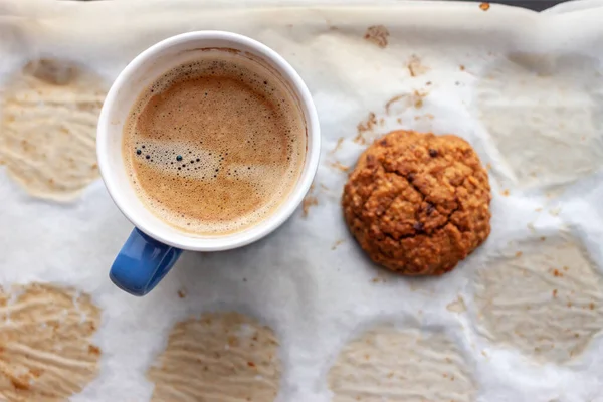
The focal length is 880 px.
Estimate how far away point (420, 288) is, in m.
0.400
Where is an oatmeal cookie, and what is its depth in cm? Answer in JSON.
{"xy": [418, 202], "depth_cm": 38.0}
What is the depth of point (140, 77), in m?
0.346
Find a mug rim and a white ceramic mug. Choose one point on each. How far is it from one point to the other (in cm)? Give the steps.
Mug rim: pixel (219, 239), depth ≈ 34.0 cm
White ceramic mug: pixel (151, 228), depth ≈ 33.3 cm
Difference in the image plane ≈ 2.6 cm
Depth difference = 34.0 − 33.3 = 0.7 cm
Straight-line distance = √(difference in the image plane² + depth difference²) = √(2.6² + 0.7²) = 2.7 cm
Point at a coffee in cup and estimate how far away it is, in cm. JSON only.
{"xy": [214, 144], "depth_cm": 35.1}
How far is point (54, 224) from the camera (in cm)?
40.2
